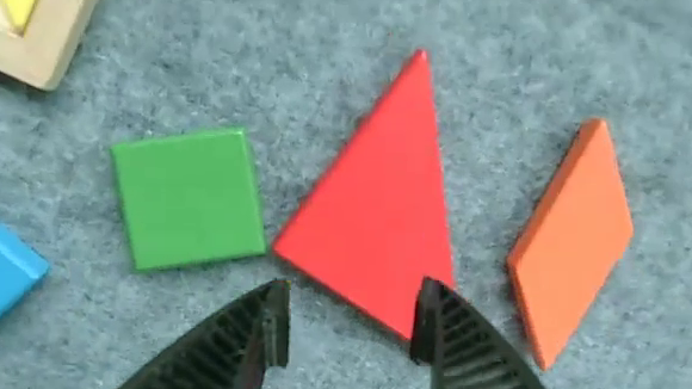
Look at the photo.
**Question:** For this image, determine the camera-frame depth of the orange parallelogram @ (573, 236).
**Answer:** 15.6 cm

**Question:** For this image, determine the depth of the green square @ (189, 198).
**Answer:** 14.5 cm

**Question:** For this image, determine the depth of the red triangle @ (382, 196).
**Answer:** 15.2 cm

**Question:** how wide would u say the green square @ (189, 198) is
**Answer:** 3.6 cm

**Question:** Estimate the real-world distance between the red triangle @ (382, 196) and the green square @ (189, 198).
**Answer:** 5.3 cm

